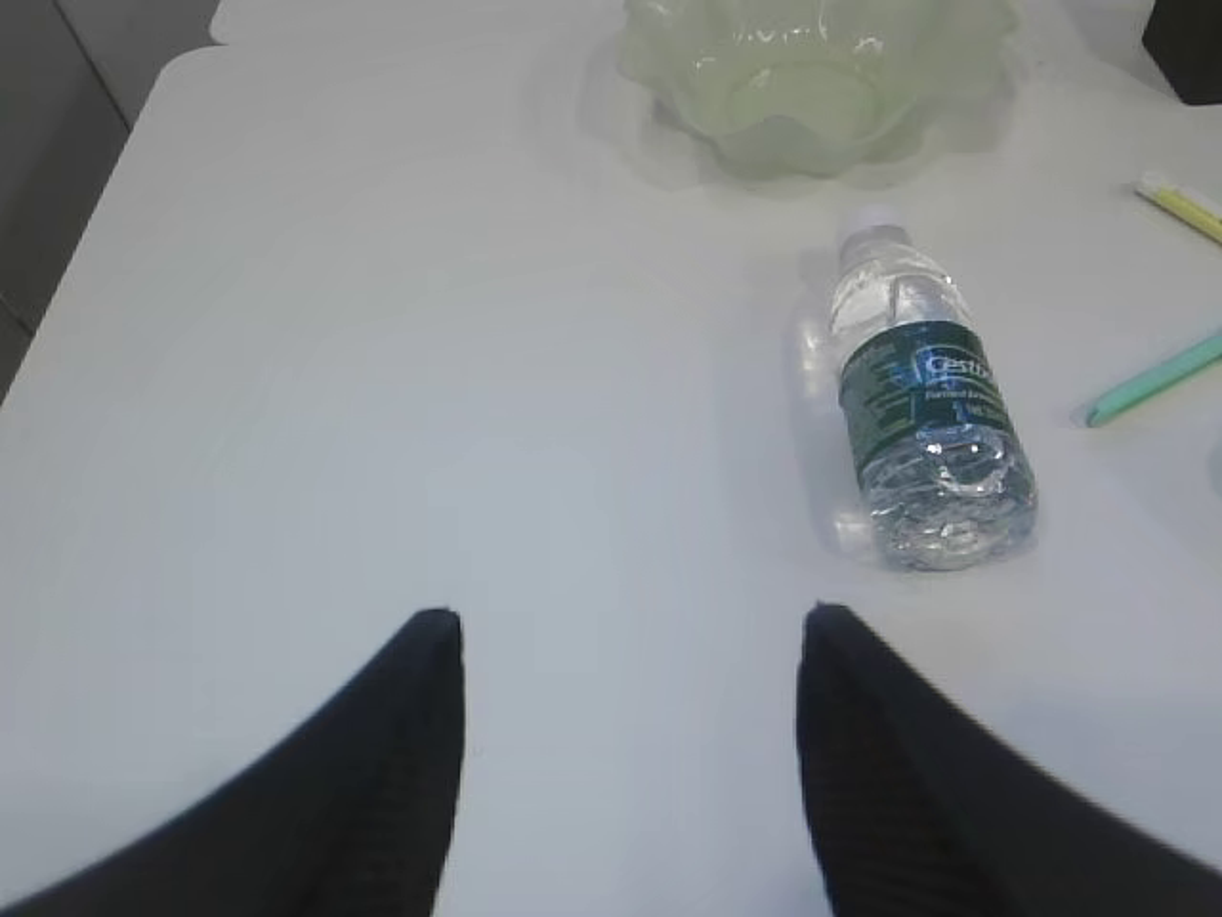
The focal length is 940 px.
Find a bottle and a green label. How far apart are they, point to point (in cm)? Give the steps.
Bottle: at (944, 472), depth ≈ 33.8 cm
Green label: at (919, 377), depth ≈ 36.1 cm
Offset in the image plane ≈ 3.6 cm
Depth offset = 36.1 - 33.8 = 2.3 cm
Total distance = sqrt(offset in the image plane^2 + depth offset^2) = sqrt(3.6^2 + 2.3^2) = 4.3 cm
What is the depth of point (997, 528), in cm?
34.8
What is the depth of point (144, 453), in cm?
44.1
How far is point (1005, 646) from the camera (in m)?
0.352
